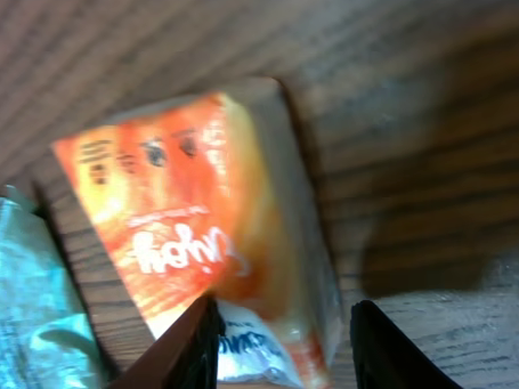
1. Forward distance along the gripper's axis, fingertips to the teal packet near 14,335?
Still 2.4 centimetres.
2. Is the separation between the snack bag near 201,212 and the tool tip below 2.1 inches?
Yes
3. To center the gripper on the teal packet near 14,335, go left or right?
Hmm, left.
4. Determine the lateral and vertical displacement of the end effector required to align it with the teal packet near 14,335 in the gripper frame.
You'd move 10.1 centimetres left and 3.4 centimetres down.
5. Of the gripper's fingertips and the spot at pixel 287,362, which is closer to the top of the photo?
The gripper's fingertips are closer to the top edge than the spot at pixel 287,362.
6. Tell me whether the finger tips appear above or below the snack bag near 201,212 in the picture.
In the picture, the finger tips are below the snack bag near 201,212.
